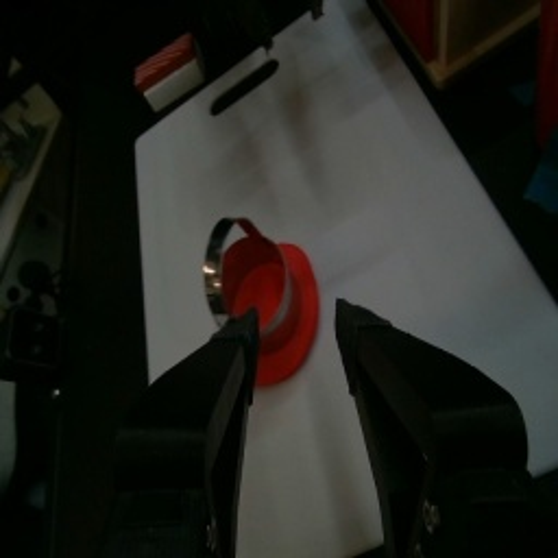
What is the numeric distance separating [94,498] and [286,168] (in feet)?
0.787

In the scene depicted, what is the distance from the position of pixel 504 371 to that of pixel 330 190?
0.476 ft

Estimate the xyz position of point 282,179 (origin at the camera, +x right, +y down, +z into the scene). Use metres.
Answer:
(0.005, -0.063, 0.285)

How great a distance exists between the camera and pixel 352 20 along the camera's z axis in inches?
12.70

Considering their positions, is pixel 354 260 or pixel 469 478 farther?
pixel 354 260

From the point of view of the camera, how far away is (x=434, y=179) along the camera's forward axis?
0.232 metres

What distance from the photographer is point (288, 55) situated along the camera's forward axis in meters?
0.340

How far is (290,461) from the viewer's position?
0.204m

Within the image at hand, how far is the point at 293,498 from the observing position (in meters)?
0.197

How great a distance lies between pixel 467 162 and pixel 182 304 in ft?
0.738

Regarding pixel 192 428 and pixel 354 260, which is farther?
pixel 354 260

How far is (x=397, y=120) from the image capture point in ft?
0.857

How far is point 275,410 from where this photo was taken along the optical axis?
21.8cm

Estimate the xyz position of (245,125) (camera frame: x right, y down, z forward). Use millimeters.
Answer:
(-30, -111, 327)

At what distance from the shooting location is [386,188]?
9.62 inches

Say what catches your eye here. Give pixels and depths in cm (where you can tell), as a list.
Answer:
- red cup [284, 328]: 21.6 cm
- cutter [232, 256]

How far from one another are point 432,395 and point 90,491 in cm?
26.4

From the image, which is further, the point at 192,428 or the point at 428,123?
the point at 428,123
